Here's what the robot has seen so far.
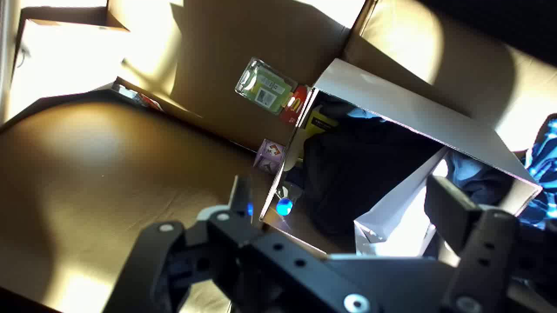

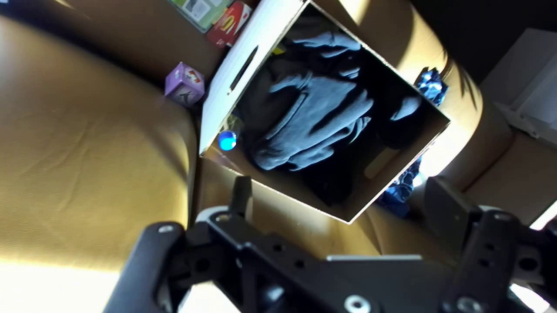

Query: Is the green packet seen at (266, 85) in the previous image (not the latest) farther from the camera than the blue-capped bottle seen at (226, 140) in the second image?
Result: Yes.
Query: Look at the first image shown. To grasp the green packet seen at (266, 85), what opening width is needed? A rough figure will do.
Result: 0.09 m.
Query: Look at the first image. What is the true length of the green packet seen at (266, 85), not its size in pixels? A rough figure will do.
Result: 0.12 m.
